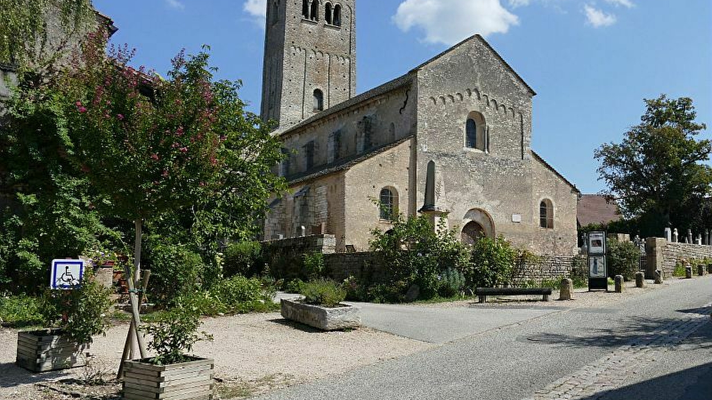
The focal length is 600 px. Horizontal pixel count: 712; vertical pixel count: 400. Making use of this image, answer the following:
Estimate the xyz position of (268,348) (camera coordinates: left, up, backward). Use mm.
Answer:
(1511, -2564, -10344)

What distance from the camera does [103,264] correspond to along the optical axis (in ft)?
47.0

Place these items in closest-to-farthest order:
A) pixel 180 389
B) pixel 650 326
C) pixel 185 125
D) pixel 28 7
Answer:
pixel 180 389 → pixel 185 125 → pixel 650 326 → pixel 28 7

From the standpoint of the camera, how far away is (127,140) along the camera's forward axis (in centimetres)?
749

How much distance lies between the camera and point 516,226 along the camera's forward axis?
30688 mm

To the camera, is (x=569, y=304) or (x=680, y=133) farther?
(x=680, y=133)

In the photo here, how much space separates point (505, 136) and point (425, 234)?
14373mm

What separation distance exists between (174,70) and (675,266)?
27.4 m

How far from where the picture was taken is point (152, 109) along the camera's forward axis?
7828mm

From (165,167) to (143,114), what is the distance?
744 mm

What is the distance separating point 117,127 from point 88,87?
102 inches

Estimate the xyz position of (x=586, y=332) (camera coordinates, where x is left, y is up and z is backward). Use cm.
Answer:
(-443, -254, -1150)

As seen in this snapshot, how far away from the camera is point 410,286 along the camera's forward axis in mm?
18609

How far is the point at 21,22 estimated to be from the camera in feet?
46.5

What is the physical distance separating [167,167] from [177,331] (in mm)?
2029

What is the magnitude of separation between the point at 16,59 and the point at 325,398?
1345 centimetres

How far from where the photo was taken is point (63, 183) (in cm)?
1549

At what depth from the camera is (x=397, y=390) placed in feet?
24.1

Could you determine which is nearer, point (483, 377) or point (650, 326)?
point (483, 377)

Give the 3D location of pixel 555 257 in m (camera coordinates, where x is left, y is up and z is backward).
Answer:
(-7.39, -2.12, -22.22)

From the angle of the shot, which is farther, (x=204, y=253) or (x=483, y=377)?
(x=204, y=253)

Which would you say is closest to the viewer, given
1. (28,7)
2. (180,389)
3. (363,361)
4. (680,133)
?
(180,389)

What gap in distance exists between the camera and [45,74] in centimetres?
1767
